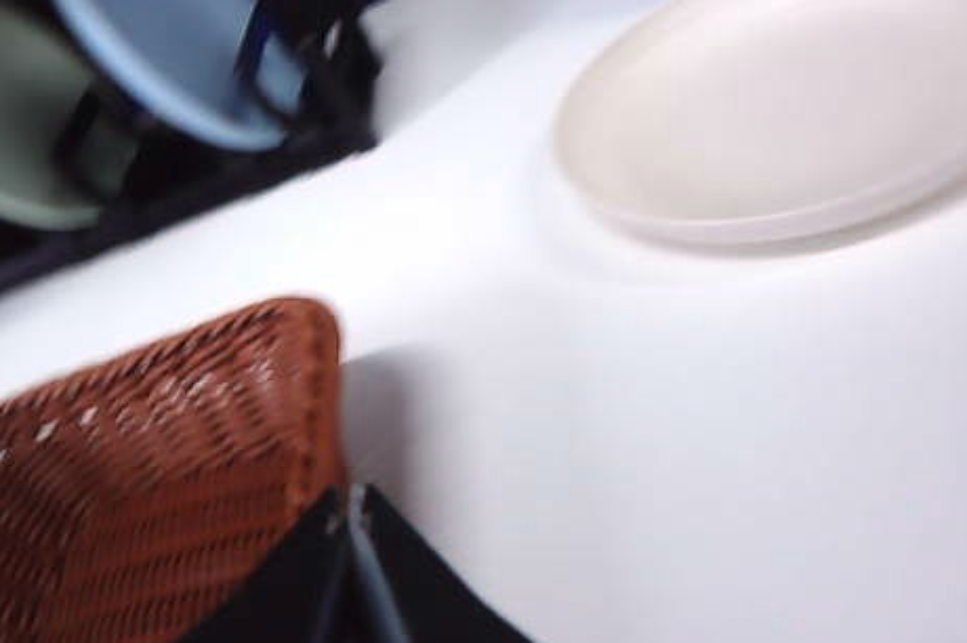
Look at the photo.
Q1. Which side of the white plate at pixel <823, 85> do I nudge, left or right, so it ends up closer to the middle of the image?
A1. Right

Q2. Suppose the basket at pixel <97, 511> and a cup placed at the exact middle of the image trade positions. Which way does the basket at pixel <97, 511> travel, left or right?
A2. Right

